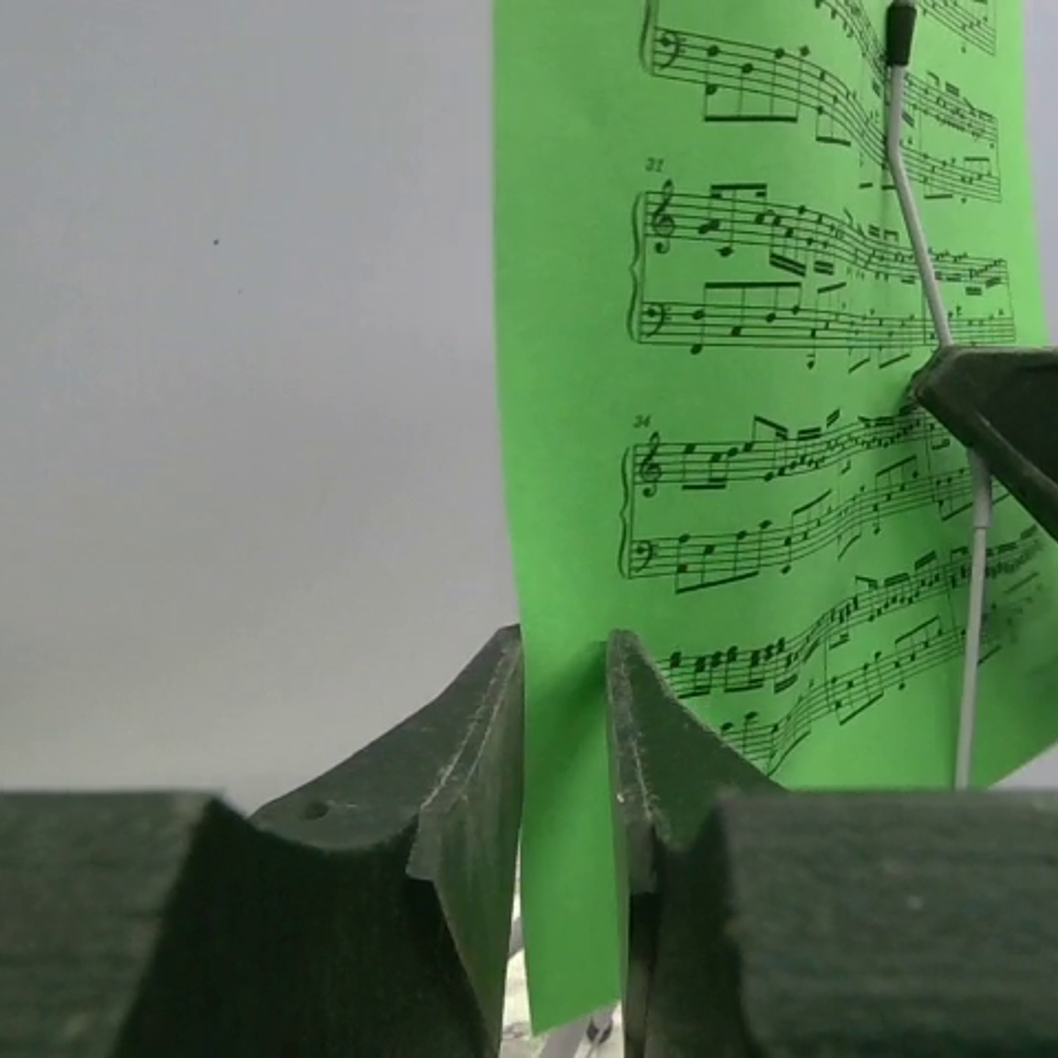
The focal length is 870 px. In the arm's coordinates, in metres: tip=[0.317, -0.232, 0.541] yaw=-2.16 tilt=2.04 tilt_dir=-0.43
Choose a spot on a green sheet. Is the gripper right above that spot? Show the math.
Green sheet: at (728, 490)
Spot straight below the gripper: (567, 649)
Gap right in the picture ≈ 0.021 m
Gap up in the picture ≈ 0.017 m
Picture right, in the arm's axes = (cos(yaw), sin(yaw)) = (cos(-2.16), sin(-2.16)) = (-0.556, -0.831)
Picture up, in the arm's axes = (-sin(yaw), cos(yaw)) = (0.831, -0.556)
Move = gap right * picture right + gap up * picture up = 0.021 * (-0.556, -0.831) + 0.017 * (0.831, -0.556) = (0.002, -0.027) m
New position = tip + move = (0.317, -0.232) + (0.002, -0.027) = (0.319, -0.259) m
Distance to move = sqrt(0.002^2 + (-0.027)^2) = 0.027 m
Lined up (within 0.02 m)? 0.027 >= 0.02, so no
